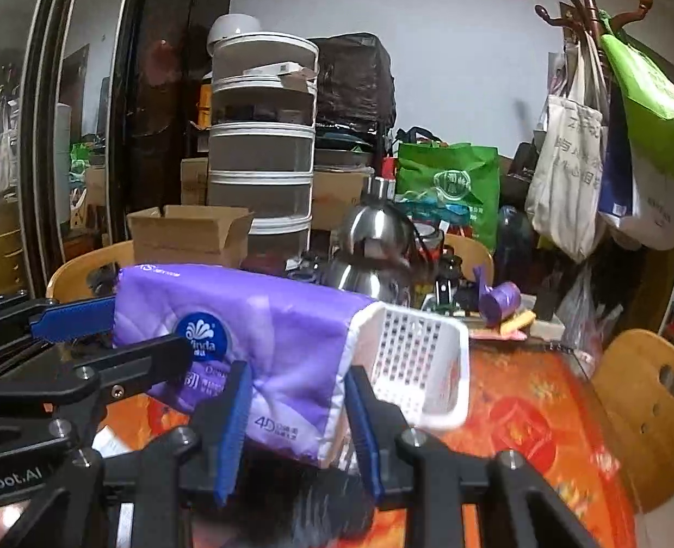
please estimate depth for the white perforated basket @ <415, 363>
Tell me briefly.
Maybe 43.9 cm.
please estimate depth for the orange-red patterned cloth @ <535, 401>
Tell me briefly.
Maybe 43.8 cm.
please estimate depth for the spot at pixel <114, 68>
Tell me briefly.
Maybe 70.4 cm.
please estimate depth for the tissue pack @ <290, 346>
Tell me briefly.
Maybe 11.3 cm.
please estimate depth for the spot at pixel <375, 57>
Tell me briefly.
Maybe 95.1 cm.
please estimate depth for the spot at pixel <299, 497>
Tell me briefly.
Maybe 23.6 cm.
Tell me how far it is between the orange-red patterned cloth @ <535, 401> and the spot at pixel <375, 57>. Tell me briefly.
approx 106.6 cm
